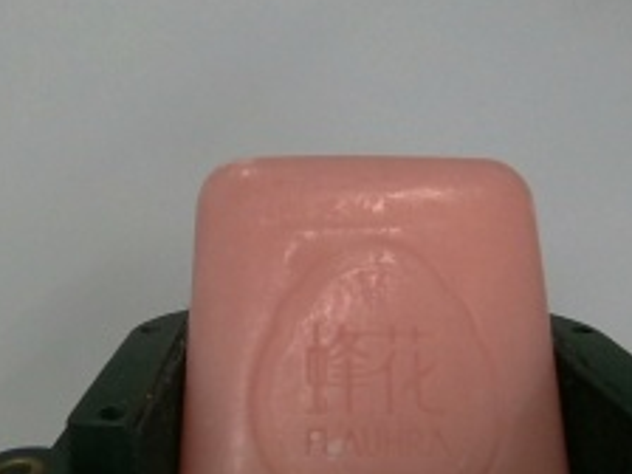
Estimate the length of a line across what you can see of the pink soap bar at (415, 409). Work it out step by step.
True span ≈ 4.7 cm
Endpoints: (187, 409), (557, 409)
Apparent span = 557 − 187 = 370 px
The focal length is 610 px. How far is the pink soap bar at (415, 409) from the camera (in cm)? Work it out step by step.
Distance from the camera = focal length × true span / apparent span = 610 × 4.7 / 370 = 7.7 cm
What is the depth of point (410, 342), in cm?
7.6
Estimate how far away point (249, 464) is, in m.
0.073
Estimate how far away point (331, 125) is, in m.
0.198
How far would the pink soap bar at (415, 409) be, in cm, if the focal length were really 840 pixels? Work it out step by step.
Distance from the camera = focal length × true span / apparent span = 840 × 4.7 / 370 = 10.7 cm
